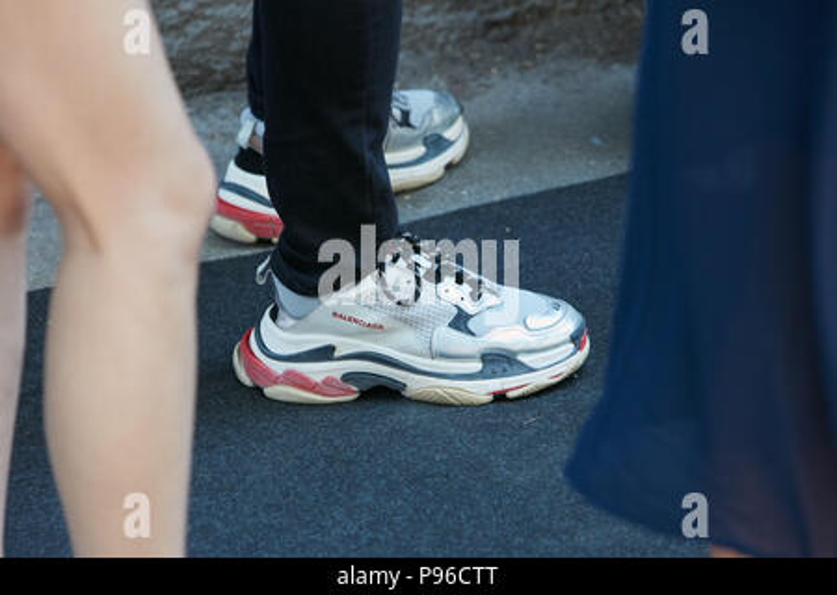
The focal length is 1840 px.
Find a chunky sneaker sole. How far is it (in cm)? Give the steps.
Position in the image: (397, 376)
Opposite edges: (237, 372), (568, 376)
Size in the image = sqrt((568 - 237)^2 + (376 - 372)^2) = 331 px
True size: about 28.2 cm
Distance = focal length * true size / size in the image = 1840 * 28.2 / 331 = 156.8 cm
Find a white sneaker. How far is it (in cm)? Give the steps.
Position in the image: (404, 149)
Opposite edges: (216, 205), (465, 123)
Size in the image = sqrt((465 - 216)^2 + (205 - 123)^2) = 262 px
True size: about 28.1 cm
Distance = focal length * true size / size in the image = 1840 * 28.1 / 262 = 197.3 cm
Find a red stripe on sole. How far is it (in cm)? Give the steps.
Position in the image: (289, 376)
Opposite edges: (239, 352), (352, 395)
Size in the image = sqrt((352 - 239)^2 + (395 - 352)^2) = 121 px
True size: about 10.4 cm
Distance = focal length * true size / size in the image = 1840 * 10.4 / 121 = 158.1 cm
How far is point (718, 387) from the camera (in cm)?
110.4
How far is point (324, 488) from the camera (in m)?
1.46
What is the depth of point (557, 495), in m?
1.44
